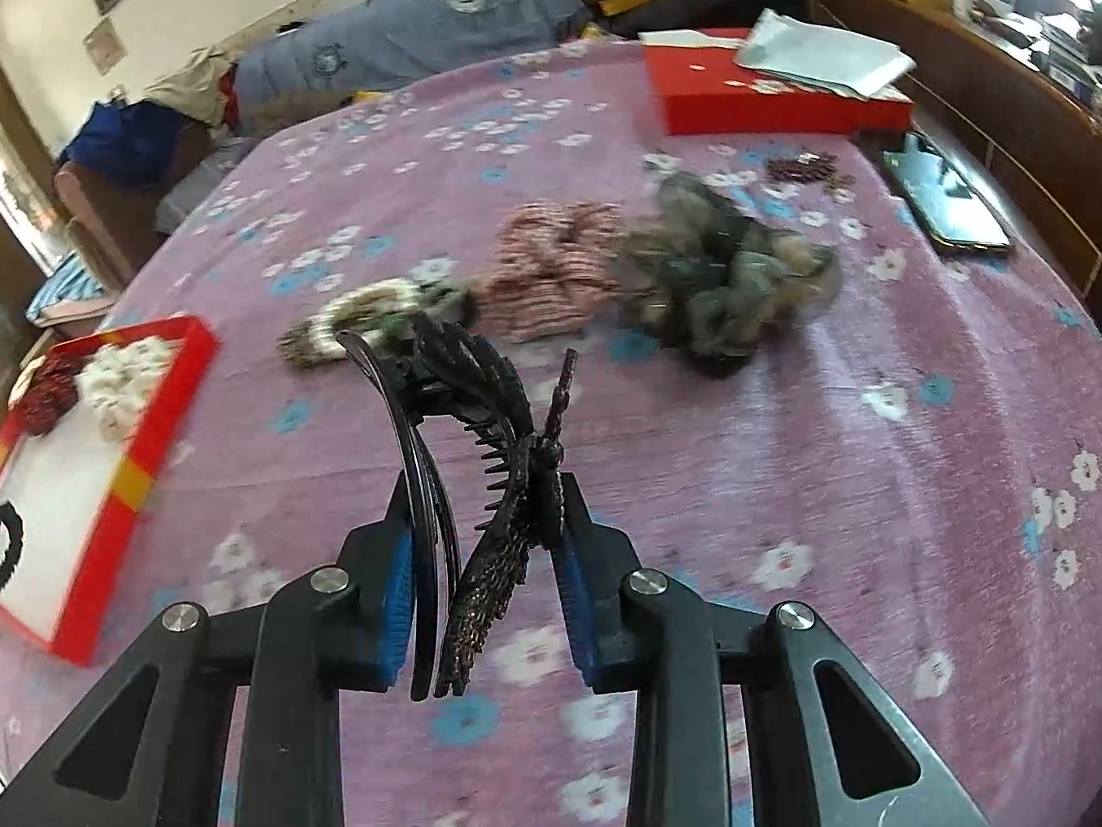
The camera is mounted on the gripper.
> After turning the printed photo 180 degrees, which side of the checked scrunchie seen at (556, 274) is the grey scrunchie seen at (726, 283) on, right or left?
Left
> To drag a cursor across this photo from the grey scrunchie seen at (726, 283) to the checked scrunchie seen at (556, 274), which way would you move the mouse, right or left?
Left
